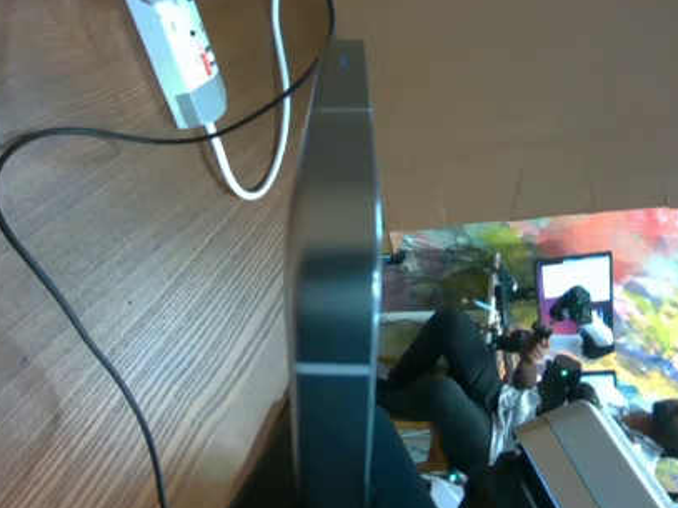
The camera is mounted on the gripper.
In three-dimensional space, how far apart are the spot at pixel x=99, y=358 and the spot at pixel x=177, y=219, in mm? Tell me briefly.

Approximately 132 mm.

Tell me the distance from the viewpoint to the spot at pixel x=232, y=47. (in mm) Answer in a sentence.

It's about 535 mm away.

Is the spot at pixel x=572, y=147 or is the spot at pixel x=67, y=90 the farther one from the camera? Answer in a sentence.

I think the spot at pixel x=572, y=147.

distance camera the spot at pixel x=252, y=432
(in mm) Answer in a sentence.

It's roughly 541 mm from the lens.

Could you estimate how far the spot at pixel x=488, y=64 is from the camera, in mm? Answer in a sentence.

That's 756 mm.

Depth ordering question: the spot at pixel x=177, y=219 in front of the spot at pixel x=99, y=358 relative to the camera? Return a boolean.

False

